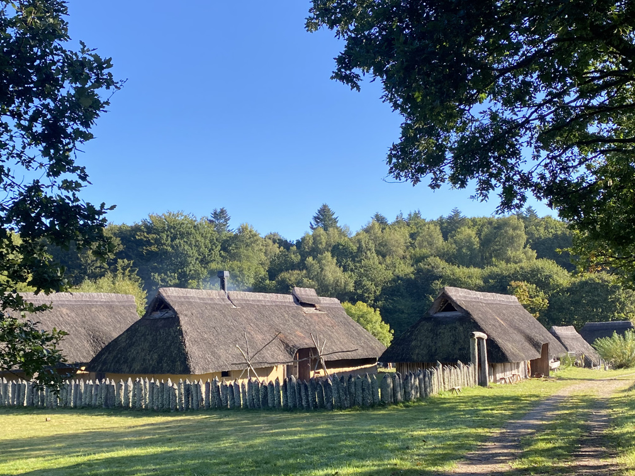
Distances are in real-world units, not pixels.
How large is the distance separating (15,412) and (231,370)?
8.40m

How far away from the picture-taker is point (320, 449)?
10.8 meters

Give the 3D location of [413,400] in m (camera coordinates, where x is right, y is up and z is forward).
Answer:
(3.34, -5.70, 20.66)

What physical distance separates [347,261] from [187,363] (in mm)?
51199

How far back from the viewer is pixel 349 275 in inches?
2566

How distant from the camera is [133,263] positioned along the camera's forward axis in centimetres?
7110

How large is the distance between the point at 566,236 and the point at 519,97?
249ft

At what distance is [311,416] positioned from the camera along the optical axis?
1794 centimetres

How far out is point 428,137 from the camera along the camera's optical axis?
8437 mm

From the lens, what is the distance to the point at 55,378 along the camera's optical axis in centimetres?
620

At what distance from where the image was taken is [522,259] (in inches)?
2895

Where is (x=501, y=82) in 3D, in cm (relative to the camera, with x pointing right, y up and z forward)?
(224, 189, 764)

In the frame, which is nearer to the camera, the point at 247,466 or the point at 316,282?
the point at 247,466

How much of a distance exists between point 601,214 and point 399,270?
5839 cm

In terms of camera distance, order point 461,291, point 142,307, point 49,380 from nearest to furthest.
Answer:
1. point 49,380
2. point 461,291
3. point 142,307

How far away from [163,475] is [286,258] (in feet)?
223

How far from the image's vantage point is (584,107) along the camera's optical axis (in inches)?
316

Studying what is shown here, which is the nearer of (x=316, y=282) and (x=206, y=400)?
(x=206, y=400)

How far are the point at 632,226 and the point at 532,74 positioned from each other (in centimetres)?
245

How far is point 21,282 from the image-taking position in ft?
20.4

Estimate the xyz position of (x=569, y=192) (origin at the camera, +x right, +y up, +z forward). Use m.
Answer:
(3.38, 0.59, 8.28)

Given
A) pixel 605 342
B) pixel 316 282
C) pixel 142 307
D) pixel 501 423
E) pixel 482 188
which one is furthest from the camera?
pixel 316 282

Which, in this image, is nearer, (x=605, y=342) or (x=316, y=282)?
(x=605, y=342)
